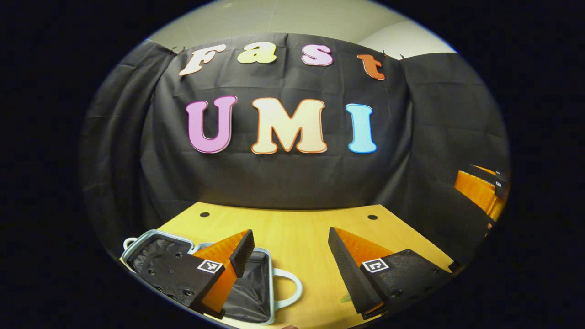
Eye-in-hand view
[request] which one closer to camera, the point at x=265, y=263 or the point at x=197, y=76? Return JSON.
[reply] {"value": "point at x=265, y=263"}
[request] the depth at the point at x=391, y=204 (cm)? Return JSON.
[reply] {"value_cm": 70.8}
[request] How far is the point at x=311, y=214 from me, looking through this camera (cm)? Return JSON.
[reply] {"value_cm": 65.8}
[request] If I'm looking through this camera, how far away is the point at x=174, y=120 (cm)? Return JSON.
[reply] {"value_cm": 58.8}
